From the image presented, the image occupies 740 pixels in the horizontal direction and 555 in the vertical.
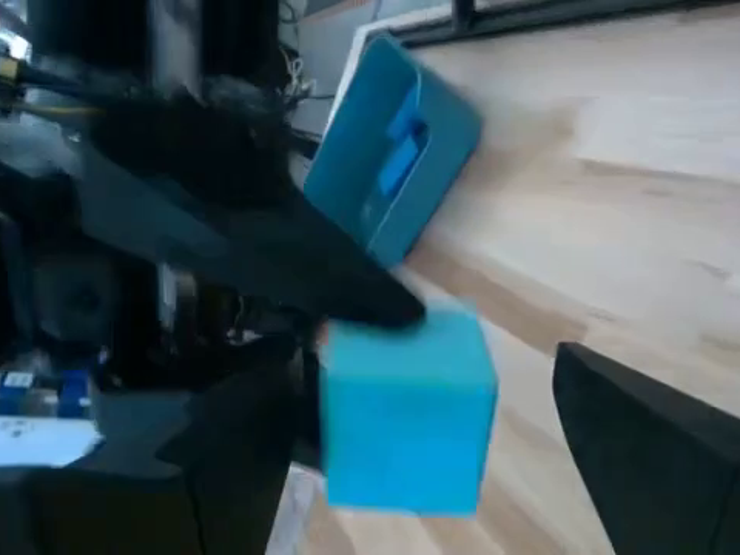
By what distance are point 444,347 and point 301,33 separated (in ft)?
14.25

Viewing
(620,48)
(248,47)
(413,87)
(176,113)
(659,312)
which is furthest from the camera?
(413,87)

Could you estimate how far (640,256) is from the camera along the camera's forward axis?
0.29 m

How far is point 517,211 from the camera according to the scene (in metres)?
0.38

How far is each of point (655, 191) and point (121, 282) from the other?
0.28m

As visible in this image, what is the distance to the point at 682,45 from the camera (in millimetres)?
291

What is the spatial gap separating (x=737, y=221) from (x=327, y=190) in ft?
1.29

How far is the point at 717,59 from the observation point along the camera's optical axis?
271 millimetres

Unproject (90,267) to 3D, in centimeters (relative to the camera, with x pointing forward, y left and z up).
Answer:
(13.9, 7.7, 0.3)

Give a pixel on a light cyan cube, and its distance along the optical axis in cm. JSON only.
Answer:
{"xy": [401, 409], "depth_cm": 8.7}

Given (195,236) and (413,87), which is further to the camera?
(413,87)

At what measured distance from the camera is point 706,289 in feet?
0.83

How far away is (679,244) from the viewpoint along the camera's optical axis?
0.884ft

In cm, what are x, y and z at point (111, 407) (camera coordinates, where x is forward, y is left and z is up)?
(13.5, 6.9, -3.5)

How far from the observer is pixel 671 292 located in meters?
0.27

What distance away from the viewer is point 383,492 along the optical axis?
93mm

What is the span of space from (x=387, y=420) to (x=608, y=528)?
4.2 cm

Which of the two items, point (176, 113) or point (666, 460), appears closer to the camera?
point (666, 460)
